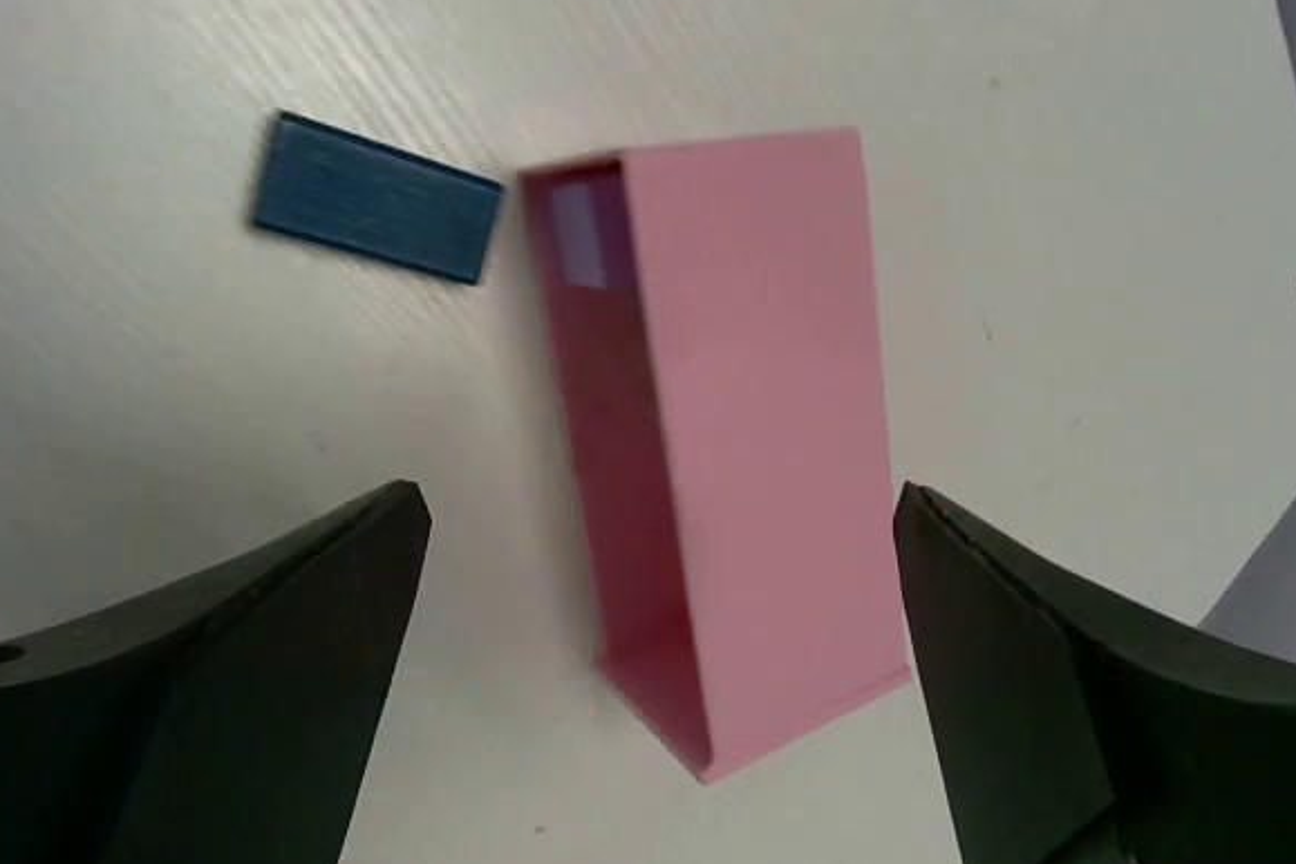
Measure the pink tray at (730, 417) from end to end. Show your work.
True size ≈ 16.2 cm
Endpoints: (683, 143), (788, 741)
Apparent size = √((788 - 683)² + (741 - 143)²) = 607 px
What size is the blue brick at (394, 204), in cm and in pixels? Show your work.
True size ≈ 6.0 cm
Endpoints: (261, 167), (491, 232)
Apparent size = √((491 - 261)² + (232 - 167)²) = 239 px
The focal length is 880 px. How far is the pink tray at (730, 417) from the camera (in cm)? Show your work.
Distance from the camera = focal length · true size / apparent size = 880 · 16.2 / 607 = 23.5 cm
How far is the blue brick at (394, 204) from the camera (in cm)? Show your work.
Distance from the camera = focal length · true size / apparent size = 880 · 6.0 / 239 = 22.1 cm
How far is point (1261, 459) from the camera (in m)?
0.48
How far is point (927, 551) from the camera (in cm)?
13.3
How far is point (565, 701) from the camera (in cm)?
29.5
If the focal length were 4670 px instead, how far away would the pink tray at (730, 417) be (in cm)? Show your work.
Distance from the camera = focal length · true size / apparent size = 4670 · 16.2 / 607 = 124.6 cm
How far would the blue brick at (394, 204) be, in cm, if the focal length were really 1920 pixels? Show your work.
Distance from the camera = focal length · true size / apparent size = 1920 · 6.0 / 239 = 48.2 cm
